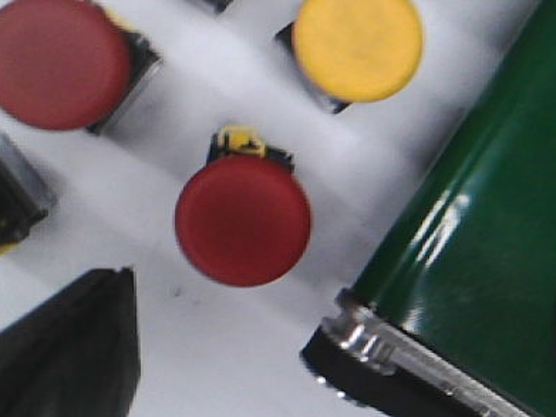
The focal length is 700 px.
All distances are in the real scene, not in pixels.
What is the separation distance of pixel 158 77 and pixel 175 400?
0.406ft

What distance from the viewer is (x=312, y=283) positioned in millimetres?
279

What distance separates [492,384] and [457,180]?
0.06 meters

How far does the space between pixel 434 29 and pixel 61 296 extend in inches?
8.08

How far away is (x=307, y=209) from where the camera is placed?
7.90 inches

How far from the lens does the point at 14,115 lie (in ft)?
0.63

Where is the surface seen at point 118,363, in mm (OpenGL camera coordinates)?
(-23, -23, -109)

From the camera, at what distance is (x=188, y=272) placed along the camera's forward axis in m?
0.28

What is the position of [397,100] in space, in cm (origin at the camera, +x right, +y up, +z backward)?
(4.7, 4.3, -27.0)

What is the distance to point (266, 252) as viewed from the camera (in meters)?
0.20

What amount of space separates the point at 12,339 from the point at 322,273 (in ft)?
0.64

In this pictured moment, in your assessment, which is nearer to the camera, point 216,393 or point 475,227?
point 475,227

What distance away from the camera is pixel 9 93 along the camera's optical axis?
0.630 feet

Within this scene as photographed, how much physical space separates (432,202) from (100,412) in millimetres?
133

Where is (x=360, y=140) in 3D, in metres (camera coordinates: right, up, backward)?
(0.032, 0.027, -0.272)

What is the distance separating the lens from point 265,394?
0.28 meters

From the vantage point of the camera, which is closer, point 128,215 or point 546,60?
point 546,60

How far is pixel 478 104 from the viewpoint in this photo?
0.21 meters

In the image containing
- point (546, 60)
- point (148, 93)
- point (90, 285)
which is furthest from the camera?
point (148, 93)

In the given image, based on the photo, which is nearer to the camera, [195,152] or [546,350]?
[546,350]

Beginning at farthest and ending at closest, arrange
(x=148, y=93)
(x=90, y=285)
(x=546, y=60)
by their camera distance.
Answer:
(x=148, y=93) → (x=546, y=60) → (x=90, y=285)

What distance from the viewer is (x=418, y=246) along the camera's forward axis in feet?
0.69

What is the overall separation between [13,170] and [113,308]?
0.513ft
